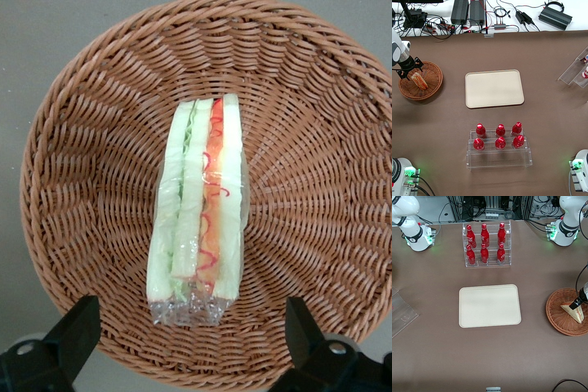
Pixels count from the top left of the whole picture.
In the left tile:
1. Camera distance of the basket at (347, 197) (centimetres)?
Approximately 25.7 centimetres.
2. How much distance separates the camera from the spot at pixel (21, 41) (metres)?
The depth is 0.268 metres.
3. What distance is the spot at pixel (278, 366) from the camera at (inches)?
Close to 9.8 inches.
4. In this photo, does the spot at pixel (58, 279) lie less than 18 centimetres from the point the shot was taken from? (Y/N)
N
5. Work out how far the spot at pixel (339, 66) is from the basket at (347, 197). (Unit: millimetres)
Around 107 millimetres, point to point.
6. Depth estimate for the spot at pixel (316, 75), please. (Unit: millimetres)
Maybe 220 millimetres.
